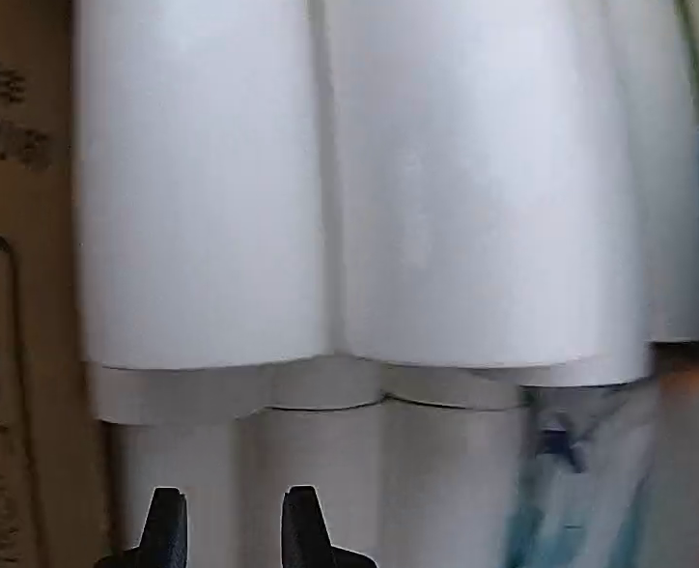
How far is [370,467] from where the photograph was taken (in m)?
0.144

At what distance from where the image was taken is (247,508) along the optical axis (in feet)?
0.468

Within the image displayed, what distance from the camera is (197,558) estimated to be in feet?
0.462

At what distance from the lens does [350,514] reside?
143 millimetres

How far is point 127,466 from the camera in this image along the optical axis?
143mm

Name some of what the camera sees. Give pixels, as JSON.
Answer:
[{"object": "rolls", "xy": [418, 103]}]

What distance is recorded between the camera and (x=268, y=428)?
5.61 inches

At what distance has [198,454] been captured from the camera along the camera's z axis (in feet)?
0.467

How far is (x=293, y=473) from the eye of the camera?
14.2cm
